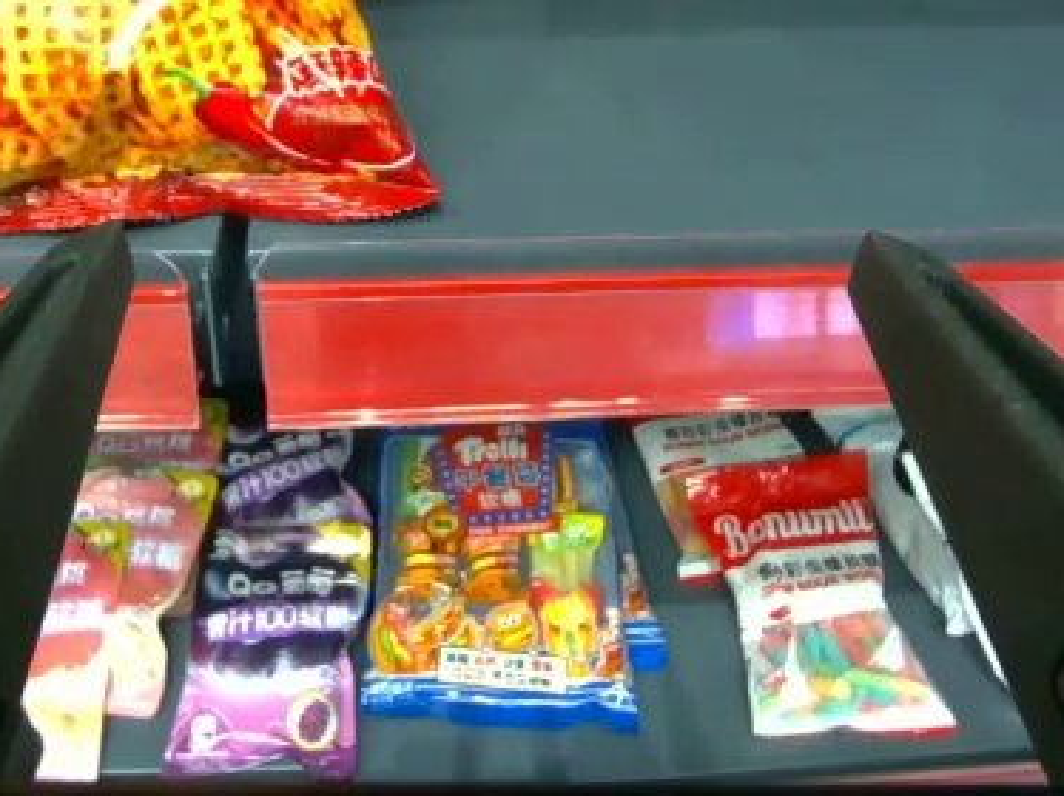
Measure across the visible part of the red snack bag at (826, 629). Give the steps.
True size ~ 14.1 cm
Endpoints: (780, 465), (855, 730)
Apparent size = sqrt((855 - 780)**2 + (730 - 465)**2) = 275 px
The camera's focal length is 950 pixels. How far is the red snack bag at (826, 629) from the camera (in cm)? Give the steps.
Distance = focal length * true size / apparent size = 950 * 14.1 / 275 = 48.7 cm
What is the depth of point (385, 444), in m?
0.558
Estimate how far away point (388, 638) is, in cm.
48.5
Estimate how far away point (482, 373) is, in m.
0.221
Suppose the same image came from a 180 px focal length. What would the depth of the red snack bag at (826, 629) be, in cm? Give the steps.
Distance = focal length * true size / apparent size = 180 * 14.1 / 275 = 9.2 cm
